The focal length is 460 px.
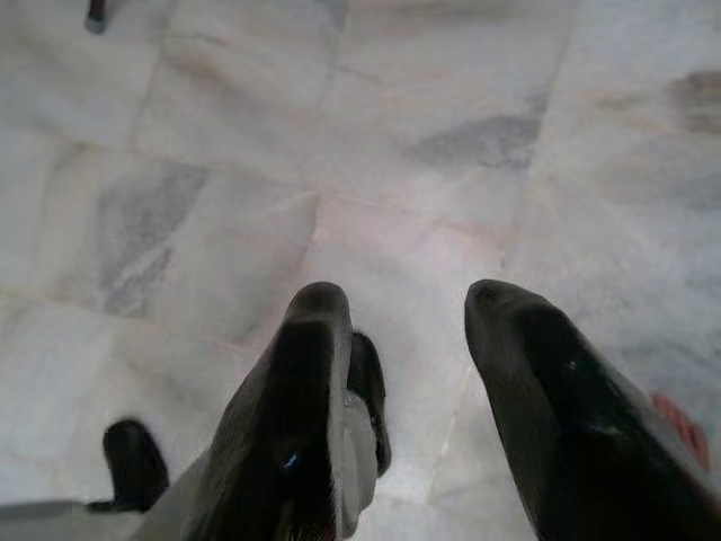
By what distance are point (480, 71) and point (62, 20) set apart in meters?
0.748

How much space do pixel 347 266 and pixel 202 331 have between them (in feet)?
0.776

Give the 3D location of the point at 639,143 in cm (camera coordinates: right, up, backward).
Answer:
(39.3, 17.7, -64.3)

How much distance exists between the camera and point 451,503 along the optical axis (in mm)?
613

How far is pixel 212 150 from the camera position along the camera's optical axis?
697 mm

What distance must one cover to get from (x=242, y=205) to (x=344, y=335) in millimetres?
628

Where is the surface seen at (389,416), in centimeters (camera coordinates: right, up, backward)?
(3.6, -20.7, -63.3)

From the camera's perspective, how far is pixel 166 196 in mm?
697

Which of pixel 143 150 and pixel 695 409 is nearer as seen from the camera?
pixel 695 409

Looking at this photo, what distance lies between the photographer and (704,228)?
623mm

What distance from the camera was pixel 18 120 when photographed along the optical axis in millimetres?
784

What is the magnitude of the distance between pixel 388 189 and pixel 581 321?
1.075 feet

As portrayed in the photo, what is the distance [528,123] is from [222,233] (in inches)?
18.95

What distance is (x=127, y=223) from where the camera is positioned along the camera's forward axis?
0.699 m

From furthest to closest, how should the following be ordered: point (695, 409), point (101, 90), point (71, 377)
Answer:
point (101, 90), point (71, 377), point (695, 409)

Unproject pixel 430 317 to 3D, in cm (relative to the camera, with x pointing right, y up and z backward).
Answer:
(9.6, -7.0, -64.3)

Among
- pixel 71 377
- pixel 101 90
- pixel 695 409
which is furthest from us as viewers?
pixel 101 90

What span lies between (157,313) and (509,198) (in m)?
0.548

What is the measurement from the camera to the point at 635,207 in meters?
0.634

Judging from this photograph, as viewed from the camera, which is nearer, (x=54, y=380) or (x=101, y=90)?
(x=54, y=380)

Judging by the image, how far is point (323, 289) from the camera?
98 mm

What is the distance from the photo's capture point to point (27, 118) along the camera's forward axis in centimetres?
78.1

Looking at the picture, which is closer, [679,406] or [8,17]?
[679,406]
